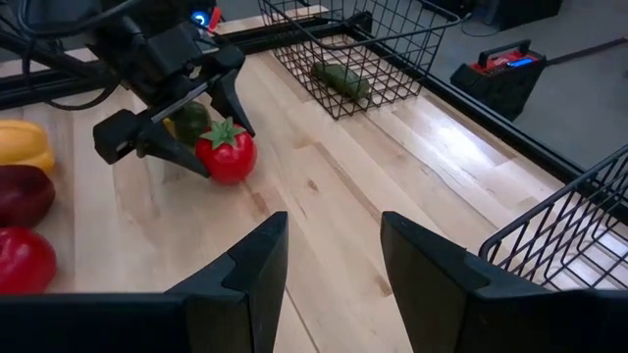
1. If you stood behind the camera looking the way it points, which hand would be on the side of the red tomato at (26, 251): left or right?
left
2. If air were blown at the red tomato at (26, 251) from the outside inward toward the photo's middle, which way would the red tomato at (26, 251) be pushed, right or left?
right
